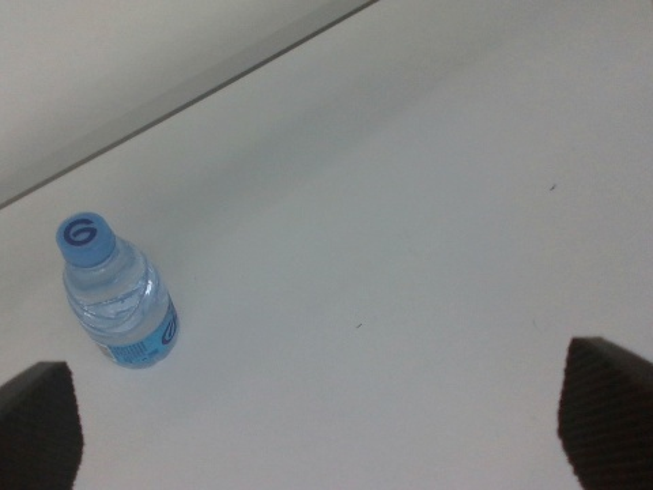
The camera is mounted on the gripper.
Operator: What's the camera's distance to pixel (119, 87)? No need to be exact.
Robot: approx. 64 cm
Operator: Tell me the distance between pixel (40, 407) and pixel (431, 357). No need to be exact.
Robot: approx. 43 cm
Operator: Guess how far pixel (40, 407) is from the lens. No need to be exact.
Robot: approx. 10 cm
Operator: Out of pixel (129, 377) and pixel (412, 120), which one is the farther away?
Robot: pixel (412, 120)
Operator: Please report the distance between the lens and pixel (431, 357). No need to be exact.
Robot: approx. 50 cm
Operator: does pixel (361, 198) exceed 110 cm in distance from the camera
Robot: no
